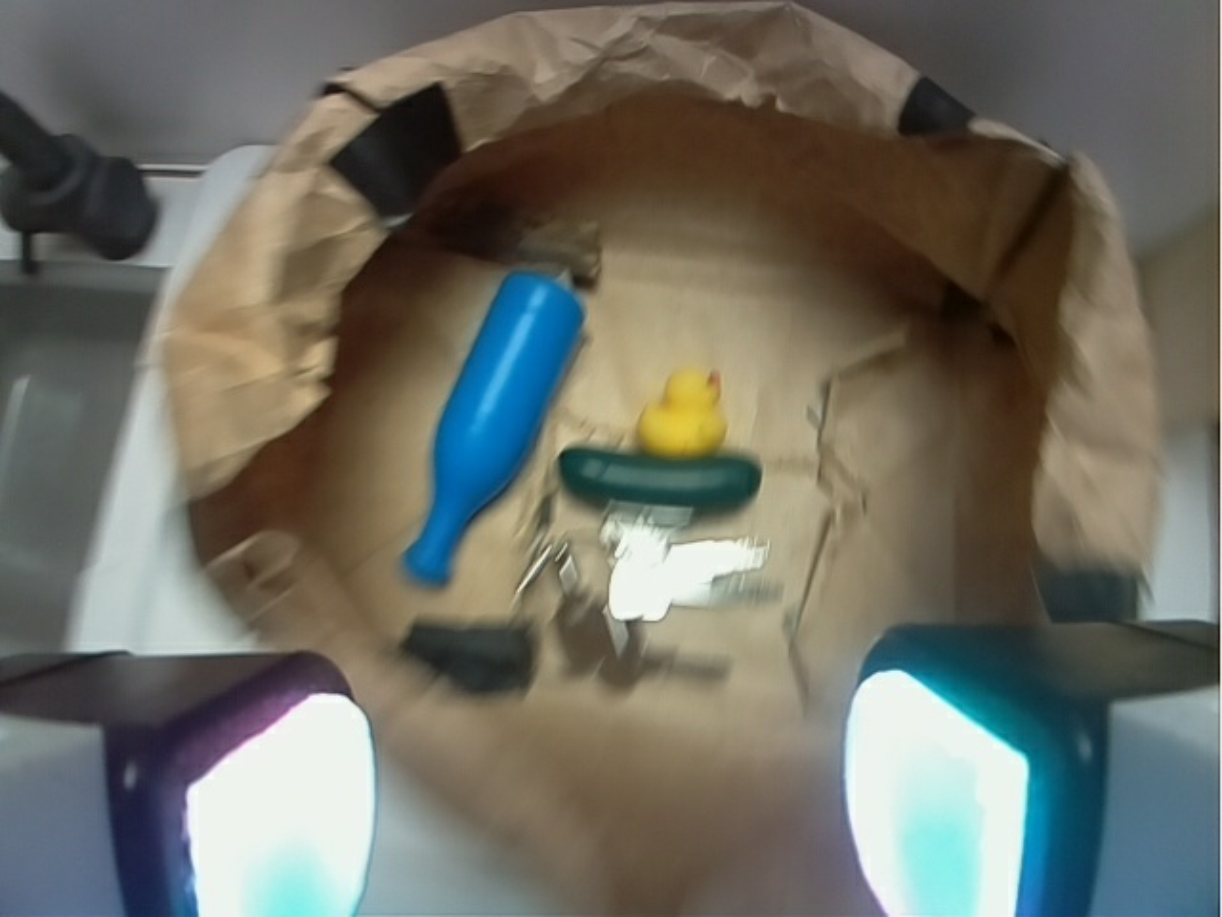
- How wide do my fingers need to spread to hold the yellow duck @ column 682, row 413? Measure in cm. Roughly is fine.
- 3 centimeters
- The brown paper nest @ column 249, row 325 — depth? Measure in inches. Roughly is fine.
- 6 inches
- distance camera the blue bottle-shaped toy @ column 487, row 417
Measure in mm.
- 213 millimeters
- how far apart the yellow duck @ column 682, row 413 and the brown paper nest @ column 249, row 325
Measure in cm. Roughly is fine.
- 14 centimeters
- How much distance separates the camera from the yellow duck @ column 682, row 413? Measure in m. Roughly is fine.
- 0.22 meters
